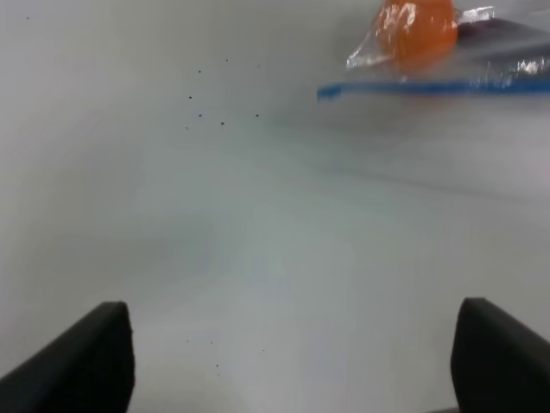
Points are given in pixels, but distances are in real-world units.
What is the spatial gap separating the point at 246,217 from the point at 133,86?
0.669 feet

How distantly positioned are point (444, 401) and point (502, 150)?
23.5 cm

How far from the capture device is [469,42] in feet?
1.831

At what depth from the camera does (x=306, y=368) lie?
373 mm

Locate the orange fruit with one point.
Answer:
[416,25]

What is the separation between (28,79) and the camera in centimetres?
55.7

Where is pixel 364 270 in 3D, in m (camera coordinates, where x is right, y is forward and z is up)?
(0.070, 0.412, -0.050)

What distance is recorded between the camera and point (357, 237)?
430 mm

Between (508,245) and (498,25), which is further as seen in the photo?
(498,25)

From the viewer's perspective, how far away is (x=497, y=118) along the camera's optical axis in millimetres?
501

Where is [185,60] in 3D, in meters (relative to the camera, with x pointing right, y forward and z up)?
(-0.096, 0.562, 0.156)

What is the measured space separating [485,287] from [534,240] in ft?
0.199

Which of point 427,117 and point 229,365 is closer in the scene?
point 229,365

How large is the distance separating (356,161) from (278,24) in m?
0.205

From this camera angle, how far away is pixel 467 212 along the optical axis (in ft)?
1.436

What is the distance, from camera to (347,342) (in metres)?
0.381

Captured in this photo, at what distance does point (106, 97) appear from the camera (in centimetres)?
53.8
